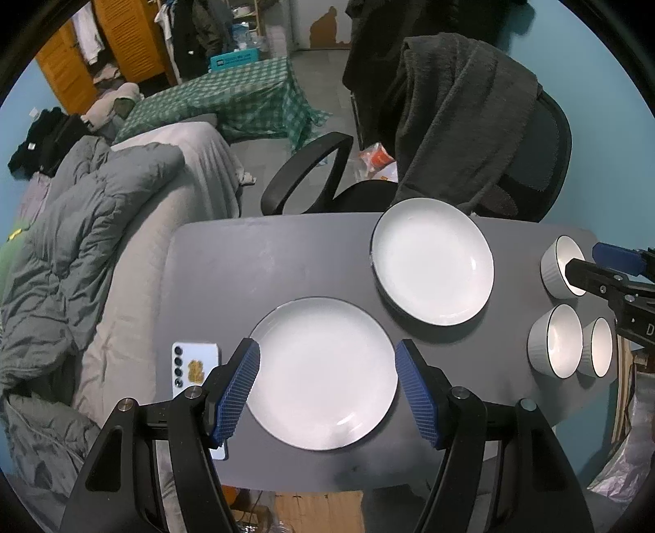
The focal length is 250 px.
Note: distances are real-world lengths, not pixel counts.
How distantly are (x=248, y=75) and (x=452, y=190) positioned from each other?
4.072ft

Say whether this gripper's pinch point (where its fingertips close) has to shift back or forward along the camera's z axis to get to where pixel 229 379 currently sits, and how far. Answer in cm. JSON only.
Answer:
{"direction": "back", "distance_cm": 5.1}

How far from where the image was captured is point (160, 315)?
27.9 centimetres

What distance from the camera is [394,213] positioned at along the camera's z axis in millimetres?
293

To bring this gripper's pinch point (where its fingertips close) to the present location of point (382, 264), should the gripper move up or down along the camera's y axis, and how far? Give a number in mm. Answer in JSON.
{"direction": "up", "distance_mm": 48}

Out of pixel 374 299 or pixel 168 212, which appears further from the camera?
pixel 168 212

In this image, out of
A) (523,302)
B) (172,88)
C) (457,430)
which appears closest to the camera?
(457,430)

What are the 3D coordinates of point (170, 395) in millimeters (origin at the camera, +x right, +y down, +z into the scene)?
(-194, 148, 246)

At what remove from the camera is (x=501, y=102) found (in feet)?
0.96

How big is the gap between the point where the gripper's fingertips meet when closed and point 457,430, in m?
0.09

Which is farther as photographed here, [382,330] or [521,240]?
[521,240]

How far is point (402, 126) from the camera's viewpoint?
0.44 m

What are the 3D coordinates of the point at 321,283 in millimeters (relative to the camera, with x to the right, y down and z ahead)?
(-6, 9, 300)

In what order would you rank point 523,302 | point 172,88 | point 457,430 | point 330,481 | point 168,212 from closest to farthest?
1. point 457,430
2. point 330,481
3. point 523,302
4. point 168,212
5. point 172,88

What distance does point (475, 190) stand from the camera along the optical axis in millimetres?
461

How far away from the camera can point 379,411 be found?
0.750ft

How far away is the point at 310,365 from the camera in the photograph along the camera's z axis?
0.863ft

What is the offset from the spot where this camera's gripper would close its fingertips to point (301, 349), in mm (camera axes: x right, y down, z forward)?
(-27, 45, 137)

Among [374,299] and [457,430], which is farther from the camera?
[374,299]

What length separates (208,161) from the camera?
2.565ft

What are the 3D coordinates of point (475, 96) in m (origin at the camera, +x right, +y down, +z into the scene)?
(0.274, -0.330, 0.313)

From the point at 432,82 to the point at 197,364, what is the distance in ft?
1.93

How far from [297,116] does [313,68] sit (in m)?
1.07

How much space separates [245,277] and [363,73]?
3.206 ft

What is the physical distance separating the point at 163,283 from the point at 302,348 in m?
0.21

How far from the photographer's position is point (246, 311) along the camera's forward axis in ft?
0.94

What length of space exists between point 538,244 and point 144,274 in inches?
34.63
